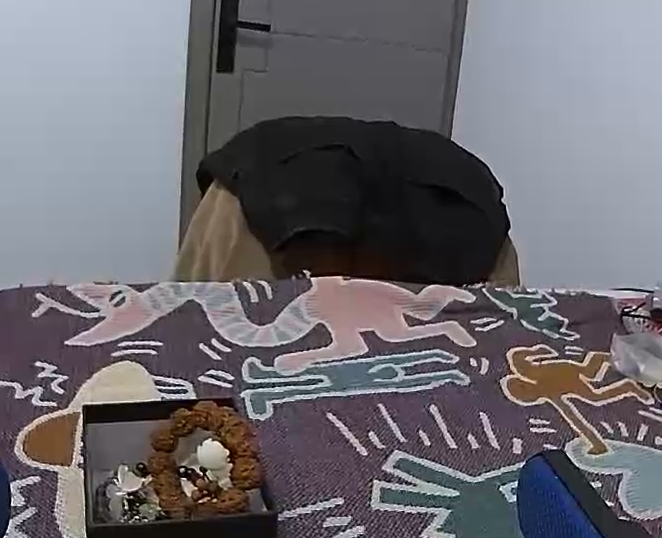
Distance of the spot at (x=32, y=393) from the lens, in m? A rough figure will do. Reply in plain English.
The depth of the spot at (x=32, y=393) is 0.46 metres.
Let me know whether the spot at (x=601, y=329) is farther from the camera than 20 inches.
yes
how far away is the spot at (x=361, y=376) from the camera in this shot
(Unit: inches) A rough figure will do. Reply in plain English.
In camera coordinates, the spot at (x=361, y=376) has a depth of 23 inches.
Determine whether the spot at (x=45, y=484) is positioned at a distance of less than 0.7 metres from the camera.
yes
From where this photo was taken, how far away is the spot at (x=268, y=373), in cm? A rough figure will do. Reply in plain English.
Relative to the camera, the spot at (x=268, y=373) sits at a depth of 56 centimetres.
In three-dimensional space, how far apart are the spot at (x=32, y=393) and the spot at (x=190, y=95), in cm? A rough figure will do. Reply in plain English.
The segment joining the spot at (x=32, y=393) and the spot at (x=190, y=95) has a length of 144 centimetres.
